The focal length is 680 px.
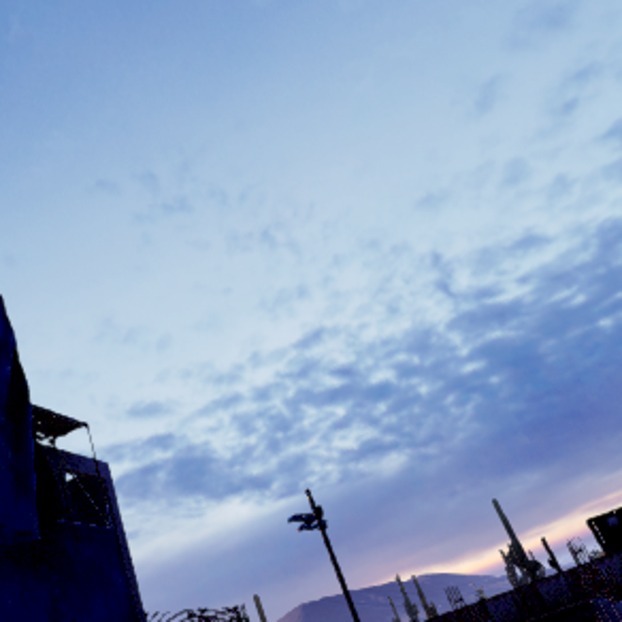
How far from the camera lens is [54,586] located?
59.0 ft

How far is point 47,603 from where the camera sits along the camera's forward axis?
685 inches

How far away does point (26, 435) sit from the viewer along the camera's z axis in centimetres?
1902

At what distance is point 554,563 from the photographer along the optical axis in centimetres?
6297

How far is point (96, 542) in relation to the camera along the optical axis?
68.8ft

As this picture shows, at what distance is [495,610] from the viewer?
54376mm

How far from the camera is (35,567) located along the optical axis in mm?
17547

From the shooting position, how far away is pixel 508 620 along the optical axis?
2123 inches

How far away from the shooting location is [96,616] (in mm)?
19263
